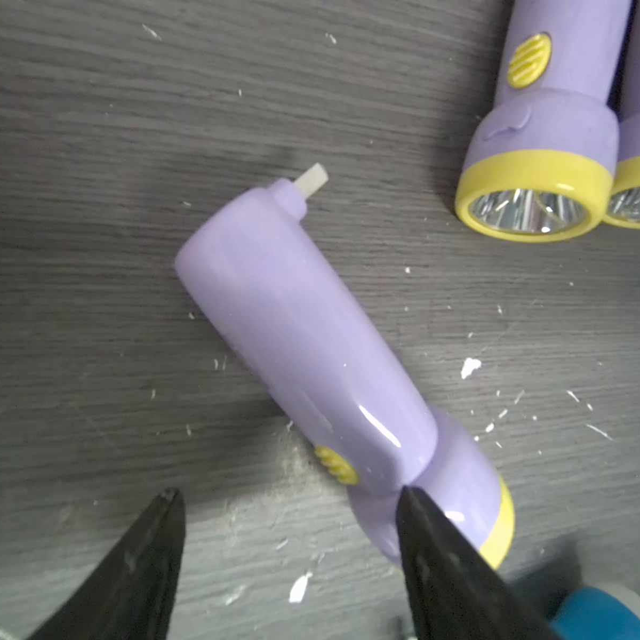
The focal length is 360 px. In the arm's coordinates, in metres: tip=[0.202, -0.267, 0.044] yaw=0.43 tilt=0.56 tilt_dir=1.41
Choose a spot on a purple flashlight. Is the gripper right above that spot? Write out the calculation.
Purple flashlight: pixel (262, 283)
Where the gripper would land: (257, 463)
Gap right in the picture ≈ -0.008 m
Gap up in the picture ≈ 0.057 m
Picture right, in the arm's axes = (cos(yaw), sin(yaw)) = (cos(0.43), sin(0.43)) = (0.909, 0.417)
Picture up, in the arm's axes = (-sin(yaw), cos(yaw)) = (-0.417, 0.909)
Move = gap right · picture right + gap up · picture up = -0.008 · (0.909, 0.417) + 0.057 · (-0.417, 0.909) = (-0.031, 0.048) m
Goal = tip + move = (0.202, -0.267) + (-0.031, 0.048) = (0.171, -0.219) m
Distance to move = √((-0.031)² + 0.048²) = 0.057 m
Lined up (within 0.02 m)? 0.057 ≥ 0.02, so no
